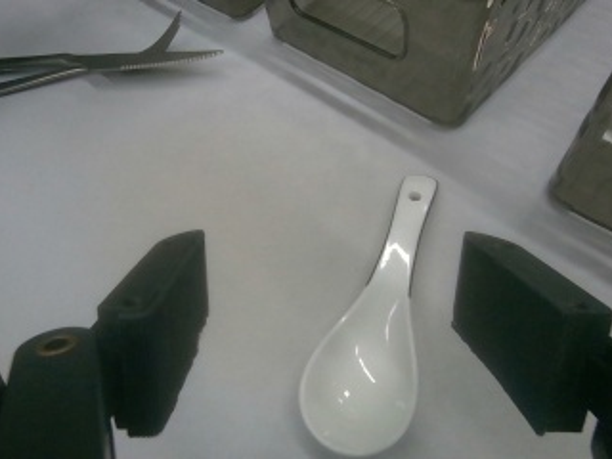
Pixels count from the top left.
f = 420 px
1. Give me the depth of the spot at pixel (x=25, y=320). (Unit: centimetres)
20.9 cm
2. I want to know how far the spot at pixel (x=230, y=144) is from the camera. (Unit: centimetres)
24.7 cm
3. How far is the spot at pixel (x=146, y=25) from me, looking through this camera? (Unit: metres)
0.321 m
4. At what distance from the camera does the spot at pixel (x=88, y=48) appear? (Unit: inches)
12.5 in
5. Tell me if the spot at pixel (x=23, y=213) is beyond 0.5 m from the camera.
no
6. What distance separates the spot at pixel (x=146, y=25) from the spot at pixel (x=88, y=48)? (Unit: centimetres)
4.8 cm
